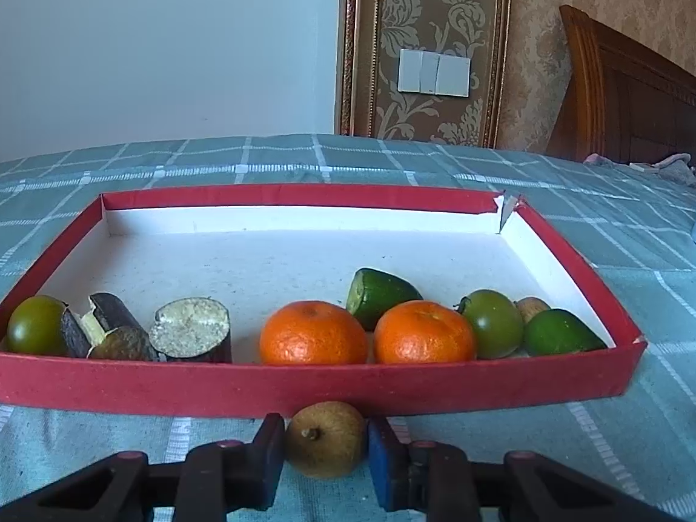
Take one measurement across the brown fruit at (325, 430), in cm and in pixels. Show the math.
Actual size ≈ 2.7 cm
Opposite edges: (325, 402), (325, 479)
Size in pixels = 479 − 402 = 77 px
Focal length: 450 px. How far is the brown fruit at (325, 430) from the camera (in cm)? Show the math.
Depth = focal length × actual size / size in pixels = 450 × 2.7 / 77 = 15.8 cm
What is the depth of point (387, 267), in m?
0.290
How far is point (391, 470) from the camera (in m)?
0.103
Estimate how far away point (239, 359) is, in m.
0.208
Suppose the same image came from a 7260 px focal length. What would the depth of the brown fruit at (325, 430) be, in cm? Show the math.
Depth = focal length × actual size / size in pixels = 7260 × 2.7 / 77 = 254.6 cm
